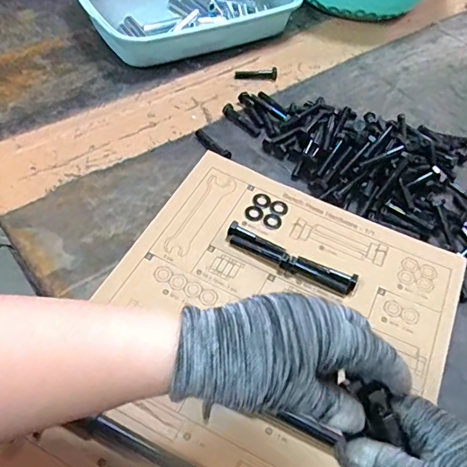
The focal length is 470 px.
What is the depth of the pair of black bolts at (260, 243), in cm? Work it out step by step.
Endpoints: (228, 229), (285, 261)
Real size: about 6.4 cm
Apparent size = sqrt((285 - 228)^2 + (261 - 229)^2) = 65 px
Depth = focal length * real size / apparent size = 470 * 6.4 / 65 = 46.3 cm
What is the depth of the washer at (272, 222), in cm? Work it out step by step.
Endpoints: (263, 221), (281, 221)
Real size: about 1.9 cm
Apparent size = 281 - 263 = 18 px
Depth = focal length * real size / apparent size = 470 * 1.9 / 18 = 49.6 cm
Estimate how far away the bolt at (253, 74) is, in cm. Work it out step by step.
Endpoints: (234, 73), (277, 73)
Real size: about 6.2 cm
Apparent size = 277 - 234 = 43 px
Depth = focal length * real size / apparent size = 470 * 6.2 / 43 = 67.8 cm
